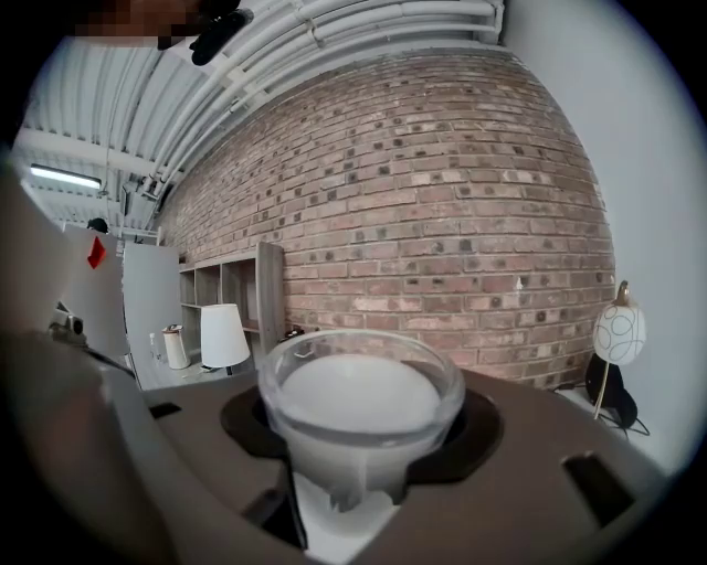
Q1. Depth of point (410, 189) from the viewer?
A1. about 505 millimetres

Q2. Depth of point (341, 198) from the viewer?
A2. about 587 millimetres

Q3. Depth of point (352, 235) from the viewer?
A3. about 572 millimetres

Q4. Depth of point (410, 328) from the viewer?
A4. about 506 millimetres

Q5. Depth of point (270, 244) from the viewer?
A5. about 601 millimetres

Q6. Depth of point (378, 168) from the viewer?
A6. about 540 millimetres

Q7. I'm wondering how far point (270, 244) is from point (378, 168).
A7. about 498 millimetres

